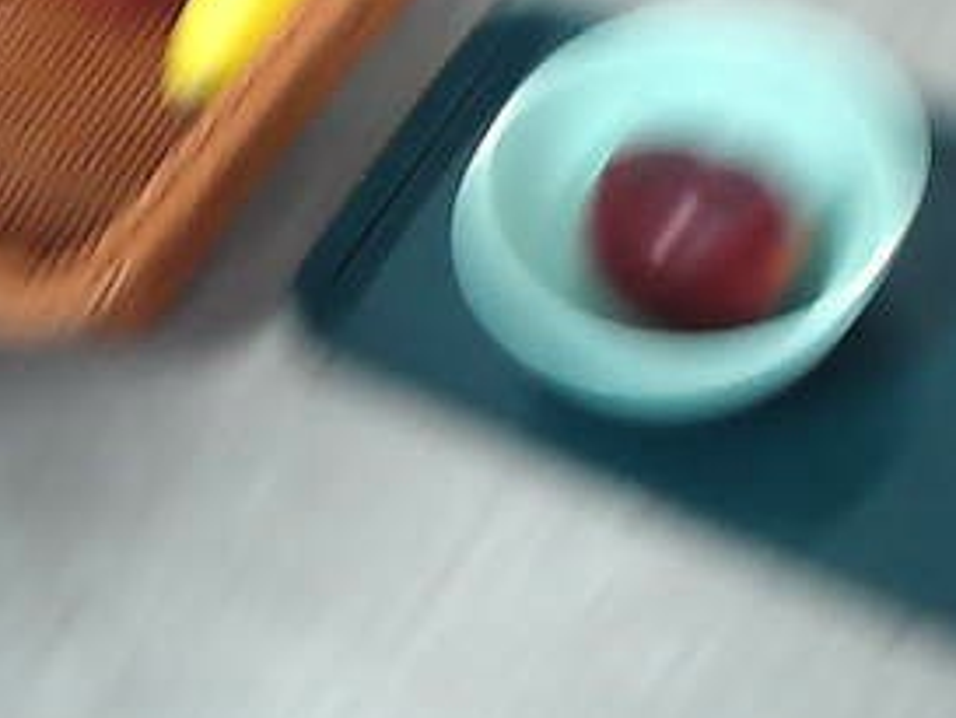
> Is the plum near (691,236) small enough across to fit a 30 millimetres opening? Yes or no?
No.
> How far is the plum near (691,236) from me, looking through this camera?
Around 420 millimetres.
